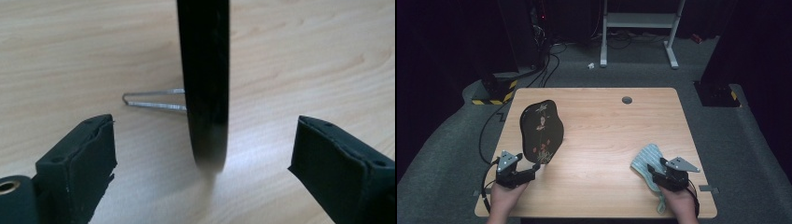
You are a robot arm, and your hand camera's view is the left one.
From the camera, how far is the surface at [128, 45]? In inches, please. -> 11.4 in.
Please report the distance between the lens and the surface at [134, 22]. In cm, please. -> 32.5 cm.
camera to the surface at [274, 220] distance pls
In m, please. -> 0.175 m.
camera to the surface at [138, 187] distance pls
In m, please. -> 0.177 m.
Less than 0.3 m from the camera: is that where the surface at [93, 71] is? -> Yes.
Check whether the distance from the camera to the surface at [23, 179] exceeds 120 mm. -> No.
